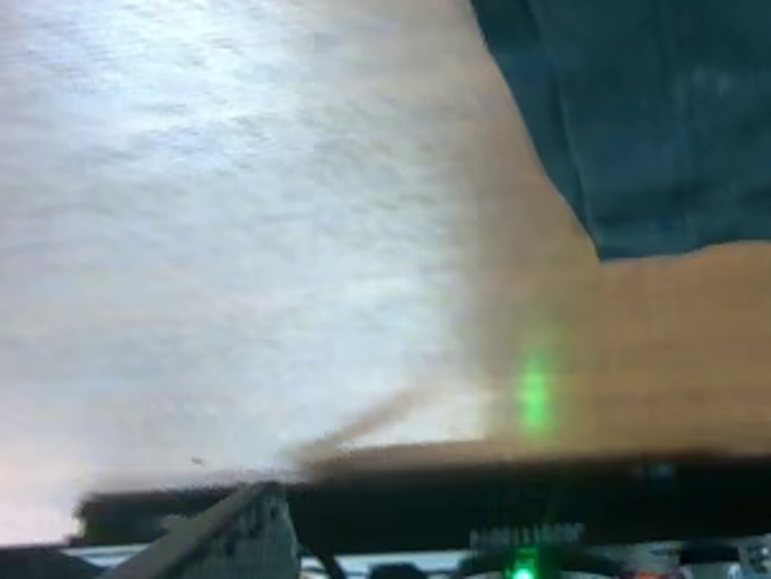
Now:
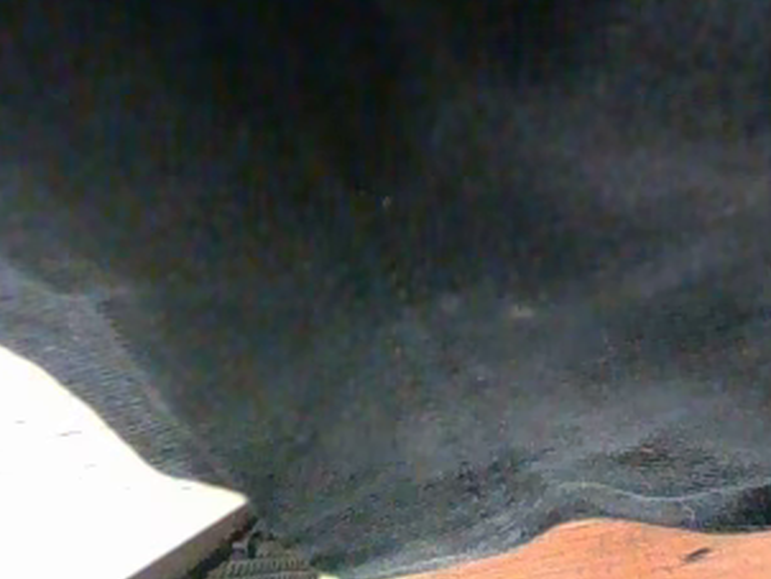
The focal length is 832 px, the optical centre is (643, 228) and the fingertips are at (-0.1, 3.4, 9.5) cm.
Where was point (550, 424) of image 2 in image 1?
[727, 166]
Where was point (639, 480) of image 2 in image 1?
[768, 207]
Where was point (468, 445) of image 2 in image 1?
[685, 169]
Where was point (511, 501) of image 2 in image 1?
[698, 213]
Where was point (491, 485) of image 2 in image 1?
[689, 200]
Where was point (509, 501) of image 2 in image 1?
[696, 212]
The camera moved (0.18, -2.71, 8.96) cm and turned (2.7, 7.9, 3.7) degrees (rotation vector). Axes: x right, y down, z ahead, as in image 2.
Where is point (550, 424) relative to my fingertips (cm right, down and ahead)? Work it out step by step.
Match in image 1: (727, 166)
Lens distortion: small
Corrected for the turn = (727, 166) rotated by (-2.7, -7.9, -3.7) degrees = (609, 204)
Shift in y = 204 - 424 = -220 px
Pixels from centre = 204 - 228 = -24 px
Depth = (focal length × move down - pixels from centre × move ahead) / shift = (832 × (-2.71) - (-24) × 8.96) / (-220) = (-2254.72 - (-215.04)) / (-220) = -2039.68 / (-220) = 9.3 cm
Right of the camera = (x - centre x) × depth / focal length = (550 - 643) × 9.3 / 832 = -1.0 cm
Down from the camera = (y - centre y) × depth / focal length = (424 - 228) × 9.3 / 832 = 2.2 cm
From the fingertips = (right, down, depth) - fingertips = (-1.0, 2.2, 9.3) - (-0.1, 3.4, 9.5) = (-0.9, -1.2, -0.2) cm
Between the fingers? maybe
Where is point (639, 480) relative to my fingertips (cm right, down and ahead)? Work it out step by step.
Match in image 1: (768, 207)
Lens distortion: small
Corrected for the turn = (768, 207) rotated by (-2.7, -7.9, -3.7) degrees = (652, 242)
Shift in y = 242 - 480 = -238 px
Pixels from centre = 242 - 228 = 14 px
Depth = (focal length × move down - pixels from centre × move ahead) / shift = (832 × (-2.71) - 14 × 8.96) / (-238) = (-2254.72 - 125.44) / (-238) = -2380.16 / (-238) = 10.0 cm
Right of the camera = (x - centre x) × depth / focal length = (639 - 643) × 10.0 / 832 = 0.0 cm
Down from the camera = (y - centre y) × depth / focal length = (480 - 228) × 10.0 / 832 = 3.0 cm
From the fingertips = (right, down, depth) - fingertips = (0.0, 3.0, 10.0) - (-0.1, 3.4, 9.5) = (0.1, -0.4, 0.5) cm
Between the fingers? maybe
